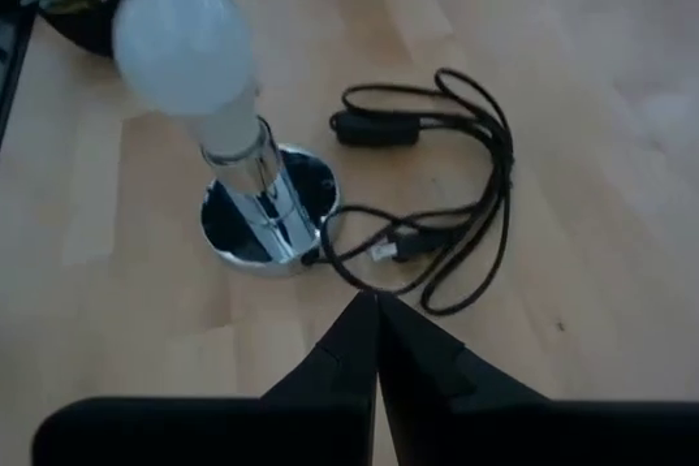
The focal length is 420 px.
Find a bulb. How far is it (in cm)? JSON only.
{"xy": [181, 35], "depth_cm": 16.8}
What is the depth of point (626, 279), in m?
0.248
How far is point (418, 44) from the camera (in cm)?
37.3
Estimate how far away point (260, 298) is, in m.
0.278
